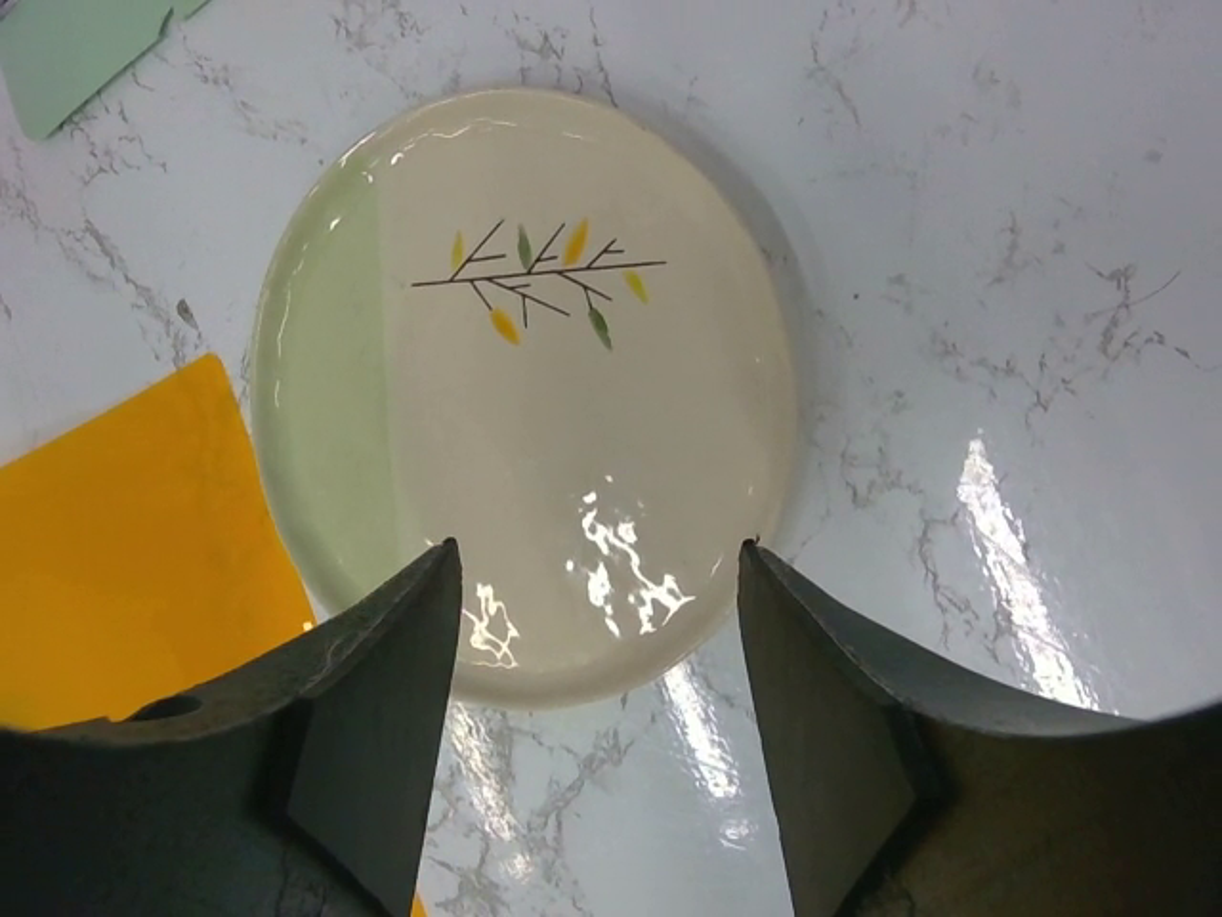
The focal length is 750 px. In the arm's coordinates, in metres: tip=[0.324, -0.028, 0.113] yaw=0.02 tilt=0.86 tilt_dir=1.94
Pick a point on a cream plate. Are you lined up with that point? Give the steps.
Cream plate: at (520, 335)
Where the gripper would land if lowered straight down: (716, 503)
Offset right in the image: about -0.069 m
Offset up in the image: about 0.056 m
Image right, in the arm's axes = (cos(yaw), sin(yaw)) = (cos(0.02), sin(0.02)) = (1.000, 0.020)
Image up, in the arm's axes = (-sin(yaw), cos(yaw)) = (-0.020, 1.000)
Move = offset right * image right + offset up * image up = -0.069 * (1.000, 0.020) + 0.056 * (-0.020, 1.000) = (-0.070, 0.055) m
Target = tip + move = (0.324, -0.028) + (-0.070, 0.055) = (0.254, 0.027) m
Length of the move = sqrt((-0.070)^2 + 0.055^2) = 0.089 m
Lined up (within 0.02 m)? 0.089 >= 0.02, so no
